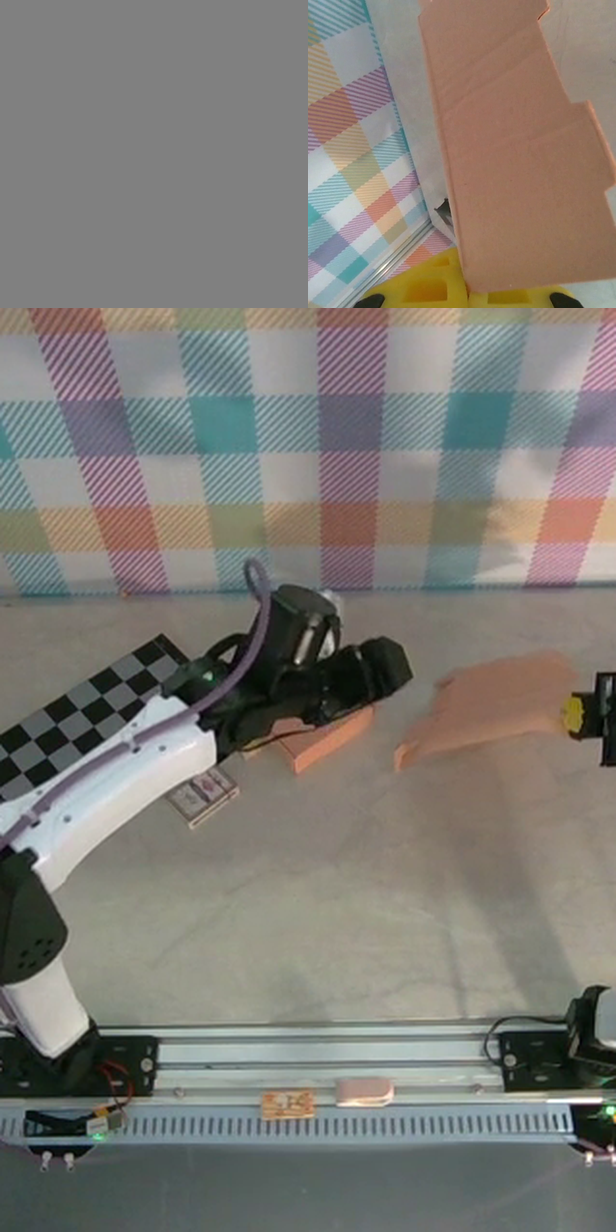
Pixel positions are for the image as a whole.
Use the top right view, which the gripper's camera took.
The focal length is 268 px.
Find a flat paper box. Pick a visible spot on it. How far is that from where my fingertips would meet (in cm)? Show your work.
Where the fingertips would meet: at (466, 264), depth ≈ 9.3 cm
Flat paper box: at (519, 171), depth ≈ 6.9 cm
Forward = object depth - fingertip depth = 6.9 - 9.3 = -2.4 cm
Right of the fingertips ≈ 1.3 cm
Down from the fingertips ≈ -3.3 cm
Total distance = √(forward² + right² + down²) = √((-2.4)² + 1.3² + (-3.3)²) = 4.3 cm
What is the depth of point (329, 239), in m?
0.69
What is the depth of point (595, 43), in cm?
22.3
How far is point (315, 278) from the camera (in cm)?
72.2
